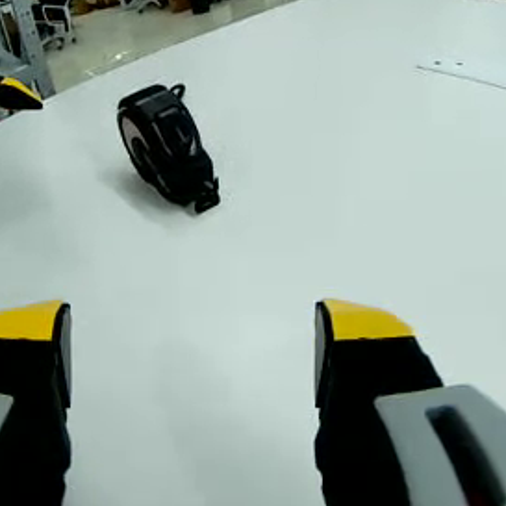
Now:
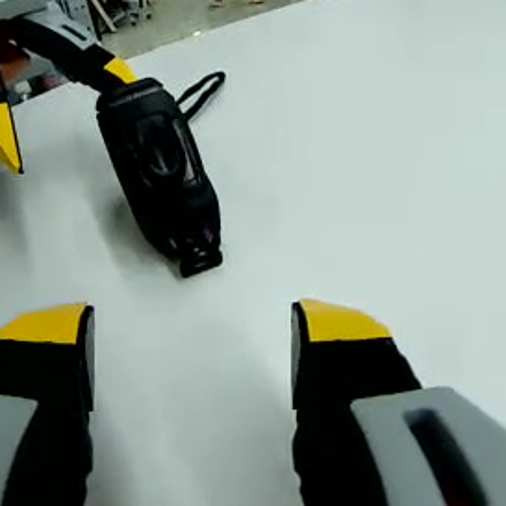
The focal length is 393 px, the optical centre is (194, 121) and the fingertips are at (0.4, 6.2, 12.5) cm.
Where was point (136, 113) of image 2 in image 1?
[156, 108]
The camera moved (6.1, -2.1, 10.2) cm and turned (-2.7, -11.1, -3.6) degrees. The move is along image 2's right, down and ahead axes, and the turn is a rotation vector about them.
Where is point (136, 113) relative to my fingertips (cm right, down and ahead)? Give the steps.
Same point in image 1: (156, 108)
Lens distortion: small
Corrected for the turn = (156, 108) rotated by (2.7, 11.1, 3.6) degrees = (234, 89)
Disparity in x = 234 - 136 = 98 px
Pixels from centre = 234 - 194 = 40 px
Depth = (focal length · move right - pixels from centre · move ahead) / disparity = (393 · 6.1 - 40 · 10.2) / 98 = (2397.3 - 408) / 98 = 1989.3 / 98 = 20.3 cm
Right of the camera = (x - centre x) · depth / focal length = (136 - 194) · 20.3 / 393 = -3.0 cm
Down from the camera = (y - centre y) · depth / focal length = (113 - 121) · 20.3 / 393 = -0.4 cm
Offset = (right, down, depth) - fingertips = (-3.0, -0.4, 20.3) - (0.4, 6.2, 12.5) = (-3.4, -6.6, 7.8) cm
Between the fingers? no
